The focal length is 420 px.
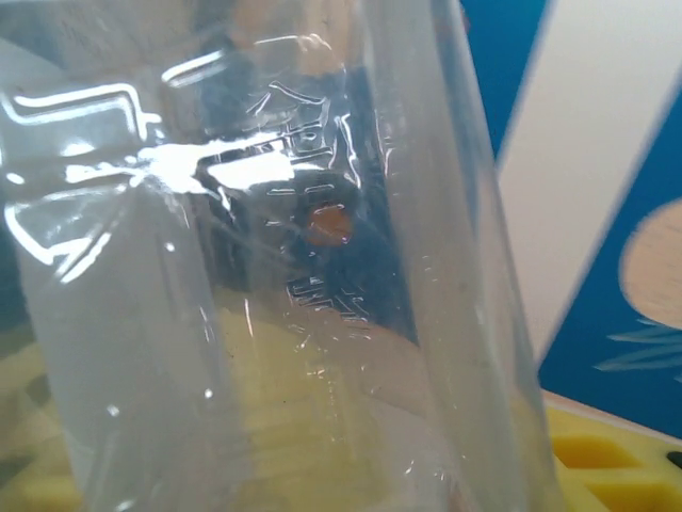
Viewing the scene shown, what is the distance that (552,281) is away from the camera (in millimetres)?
484

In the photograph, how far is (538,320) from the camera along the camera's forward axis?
20.10 inches

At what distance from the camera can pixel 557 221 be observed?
0.455 meters

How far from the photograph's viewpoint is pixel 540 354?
0.530 meters

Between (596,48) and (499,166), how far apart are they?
0.441ft

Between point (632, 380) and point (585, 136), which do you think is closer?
point (585, 136)

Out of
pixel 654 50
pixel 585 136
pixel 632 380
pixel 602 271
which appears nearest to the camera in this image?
pixel 654 50

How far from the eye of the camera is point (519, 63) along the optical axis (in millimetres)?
407

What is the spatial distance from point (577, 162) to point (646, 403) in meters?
0.313

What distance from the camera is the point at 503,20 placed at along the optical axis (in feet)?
1.303

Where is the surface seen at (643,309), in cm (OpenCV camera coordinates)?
(33.3, 6.0, 45.8)

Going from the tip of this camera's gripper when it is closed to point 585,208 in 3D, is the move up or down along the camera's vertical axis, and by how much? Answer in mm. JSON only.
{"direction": "up", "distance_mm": 84}

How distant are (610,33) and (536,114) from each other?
86 mm

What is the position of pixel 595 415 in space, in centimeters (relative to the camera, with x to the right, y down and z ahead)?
(32.8, 20.7, 53.6)

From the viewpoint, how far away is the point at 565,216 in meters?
0.449

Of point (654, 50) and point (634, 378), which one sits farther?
point (634, 378)

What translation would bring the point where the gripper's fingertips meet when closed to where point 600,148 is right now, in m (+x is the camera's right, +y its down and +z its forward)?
(0.254, -0.140, 0.317)

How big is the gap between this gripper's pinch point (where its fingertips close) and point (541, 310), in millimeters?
477

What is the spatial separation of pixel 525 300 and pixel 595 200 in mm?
139

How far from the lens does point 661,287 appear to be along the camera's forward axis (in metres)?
0.442

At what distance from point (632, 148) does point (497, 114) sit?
0.131 metres

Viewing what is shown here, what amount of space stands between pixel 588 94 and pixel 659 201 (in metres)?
0.127

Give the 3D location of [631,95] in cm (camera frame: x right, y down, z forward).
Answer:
(26.8, -14.8, 38.3)

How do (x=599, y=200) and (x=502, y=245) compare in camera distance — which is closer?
(x=599, y=200)

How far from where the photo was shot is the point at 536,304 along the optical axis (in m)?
0.503

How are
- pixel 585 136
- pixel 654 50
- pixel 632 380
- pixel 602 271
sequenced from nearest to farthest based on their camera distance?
pixel 654 50
pixel 585 136
pixel 602 271
pixel 632 380
